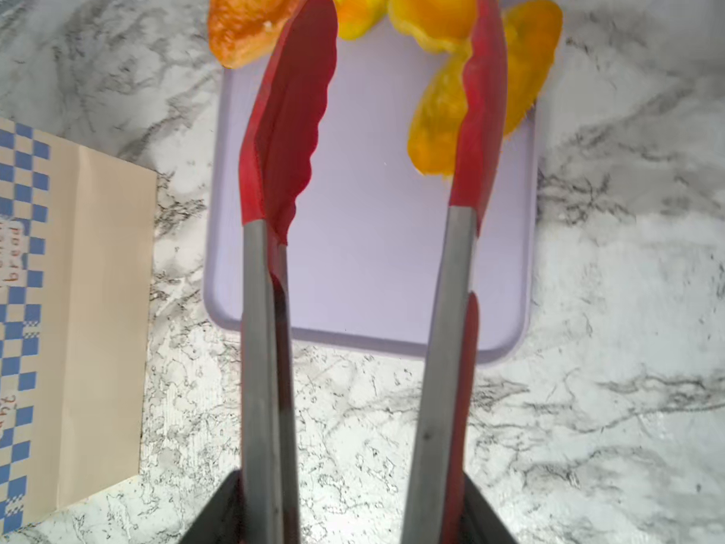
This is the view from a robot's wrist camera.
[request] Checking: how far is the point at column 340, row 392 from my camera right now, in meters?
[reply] The depth is 0.317 m.
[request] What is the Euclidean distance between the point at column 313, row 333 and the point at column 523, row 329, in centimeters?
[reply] approx 15.8 cm
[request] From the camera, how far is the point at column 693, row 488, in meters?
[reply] Roughly 0.238 m from the viewpoint.
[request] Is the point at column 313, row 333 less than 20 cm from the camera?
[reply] no
